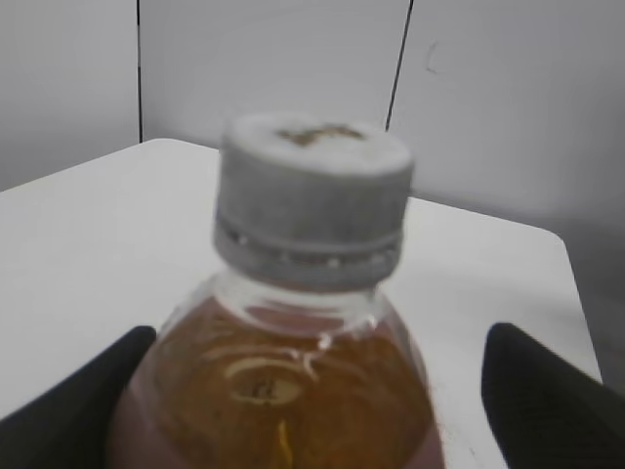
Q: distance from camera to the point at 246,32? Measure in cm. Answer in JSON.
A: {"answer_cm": 63.3}
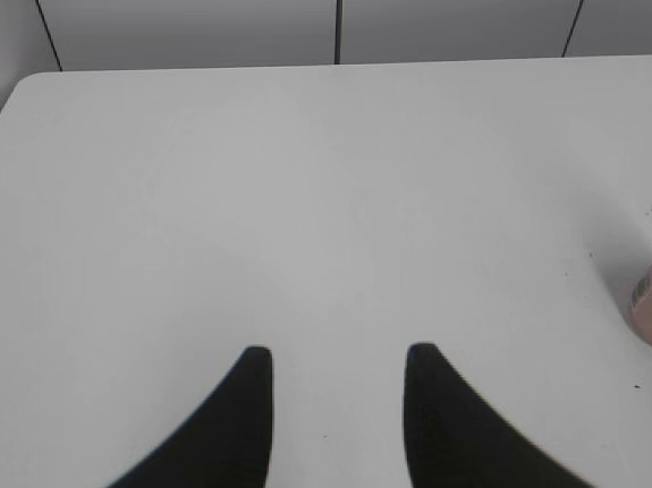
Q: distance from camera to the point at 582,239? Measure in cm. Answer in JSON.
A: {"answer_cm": 50.5}
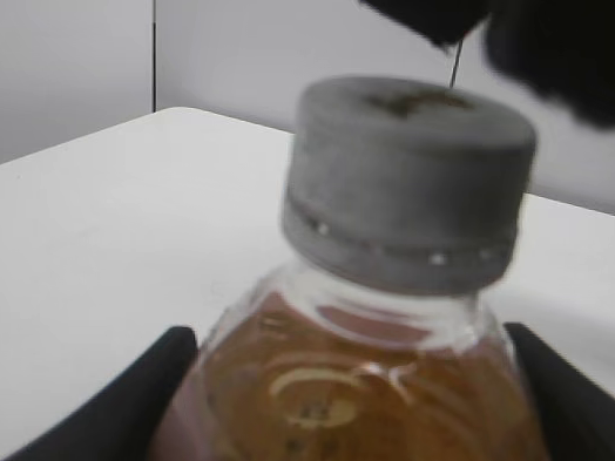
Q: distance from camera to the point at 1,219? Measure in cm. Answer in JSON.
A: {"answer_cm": 43.5}
